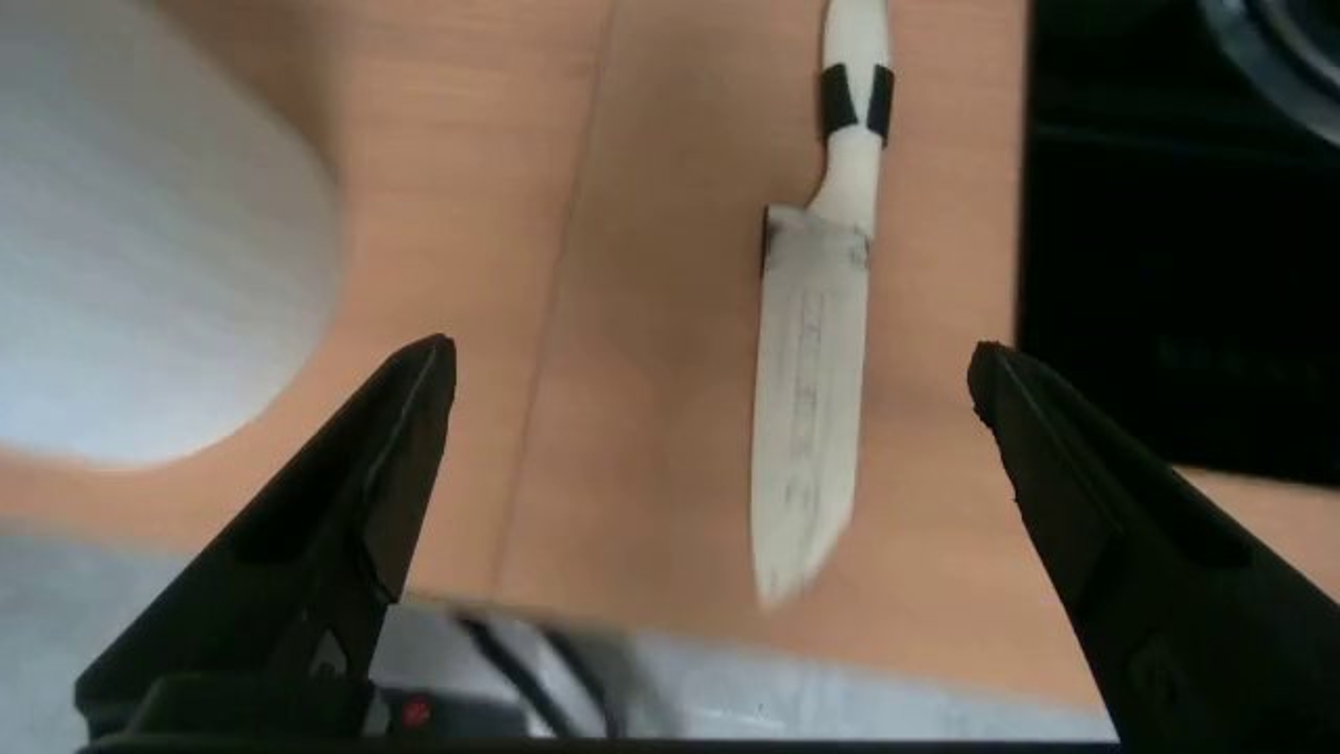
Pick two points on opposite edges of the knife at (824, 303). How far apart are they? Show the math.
Real size ≈ 4.5 cm
Endpoints: (763, 297), (865, 307)
Apparent size = sqrt((865 - 763)^2 + (307 - 297)^2) = 102 px
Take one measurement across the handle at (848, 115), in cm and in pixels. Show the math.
Real size ≈ 3.2 cm
Endpoints: (821, 113), (888, 119)
Apparent size = sqrt((888 - 821)^2 + (119 - 113)^2) = 67 px
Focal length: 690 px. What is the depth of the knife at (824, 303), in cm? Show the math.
Depth = focal length * real size / apparent size = 690 * 4.5 / 102 = 30.4 cm
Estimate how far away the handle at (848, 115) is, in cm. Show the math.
Depth = focal length * real size / apparent size = 690 * 3.2 / 67 = 33.0 cm
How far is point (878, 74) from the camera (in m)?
0.329
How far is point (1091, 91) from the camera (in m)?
0.341
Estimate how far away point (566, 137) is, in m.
0.343
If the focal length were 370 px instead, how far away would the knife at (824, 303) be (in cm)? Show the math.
Depth = focal length * real size / apparent size = 370 * 4.5 / 102 = 16.3 cm
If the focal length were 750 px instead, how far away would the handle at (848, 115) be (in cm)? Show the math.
Depth = focal length * real size / apparent size = 750 * 3.2 / 67 = 35.8 cm
